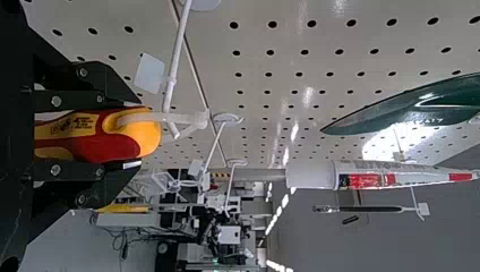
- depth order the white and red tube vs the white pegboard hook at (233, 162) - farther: The white pegboard hook.
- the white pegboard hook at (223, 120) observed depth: 32.0 centimetres.
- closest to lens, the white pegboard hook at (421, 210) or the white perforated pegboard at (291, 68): The white perforated pegboard.
